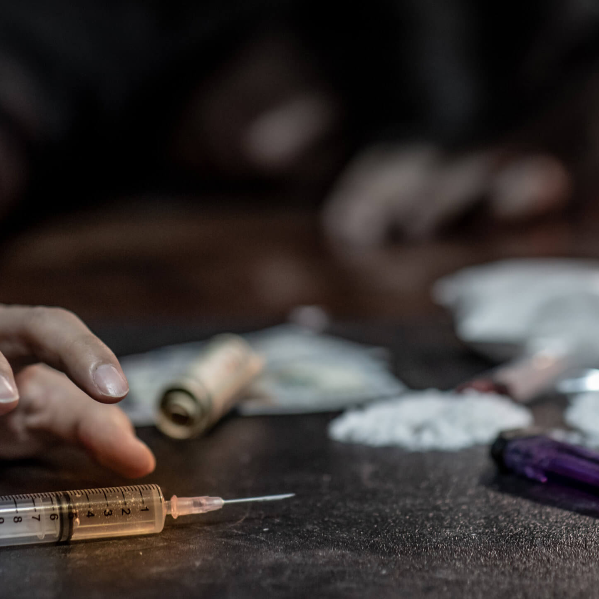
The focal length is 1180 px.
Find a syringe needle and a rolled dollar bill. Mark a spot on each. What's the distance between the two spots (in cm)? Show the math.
Syringe needle: pixel (259, 498), depth ≈ 39.6 cm
Rolled dollar bill: pixel (208, 387), depth ≈ 45.9 cm
Difference across the image ≈ 3.7 cm
Depth difference = 45.9 − 39.6 = 6.3 cm
Distance = √(difference across the image² + depth difference²) = √(3.7² + 6.3²) = 7.3 cm
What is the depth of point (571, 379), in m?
0.506
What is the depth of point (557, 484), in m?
0.399
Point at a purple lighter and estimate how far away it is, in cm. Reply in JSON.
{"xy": [579, 469], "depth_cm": 38.9}
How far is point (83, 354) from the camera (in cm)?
36.9
